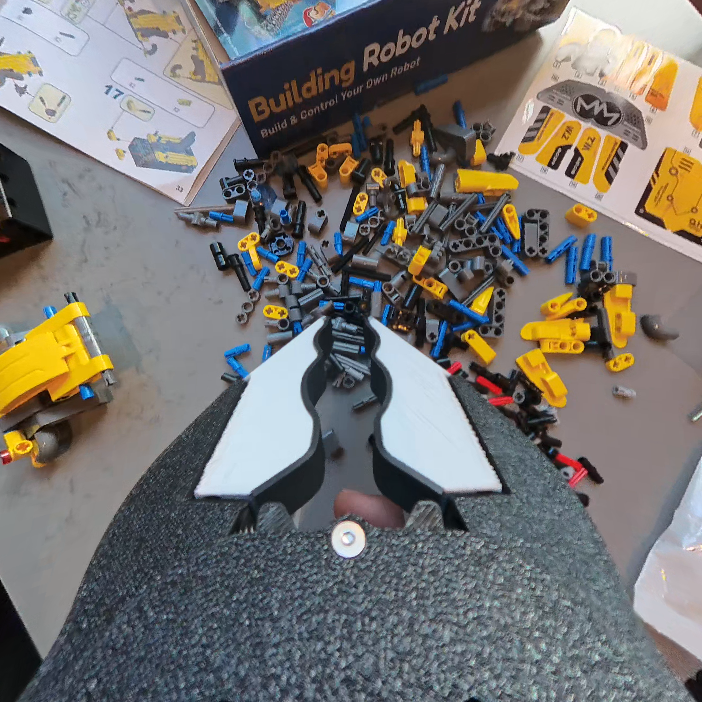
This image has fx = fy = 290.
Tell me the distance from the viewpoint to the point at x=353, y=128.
199 mm
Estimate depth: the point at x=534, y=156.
198 mm
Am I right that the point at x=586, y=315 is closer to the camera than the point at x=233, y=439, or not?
No
